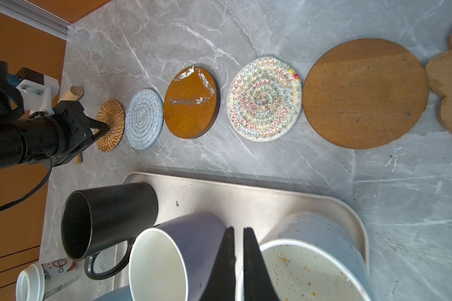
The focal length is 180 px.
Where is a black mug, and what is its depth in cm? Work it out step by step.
Location: (107, 214)
Endpoints: (105, 186), (116, 273)
Size in pixels = √((116 - 105)² + (273 - 186)²) = 88 px
Physical size ≈ 12.9 cm
Distance from the camera = focal length · physical size / size in pixels = 180 · 12.9 / 88 = 26.4 cm
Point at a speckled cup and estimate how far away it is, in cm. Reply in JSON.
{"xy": [316, 267], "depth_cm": 19.5}
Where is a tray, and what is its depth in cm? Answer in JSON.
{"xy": [245, 206], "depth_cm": 23.9}
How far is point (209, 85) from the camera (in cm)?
27.7
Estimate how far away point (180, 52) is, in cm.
32.8
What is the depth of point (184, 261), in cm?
16.8
